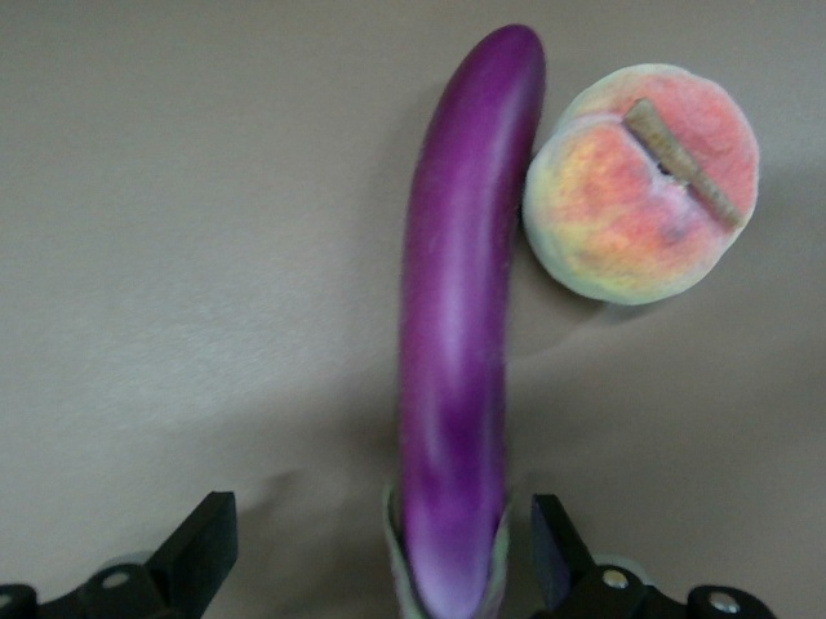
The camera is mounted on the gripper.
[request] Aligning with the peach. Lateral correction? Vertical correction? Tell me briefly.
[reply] 72mm right and 100mm up in the gripper's frame.
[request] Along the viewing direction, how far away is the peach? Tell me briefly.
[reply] 136mm or so.
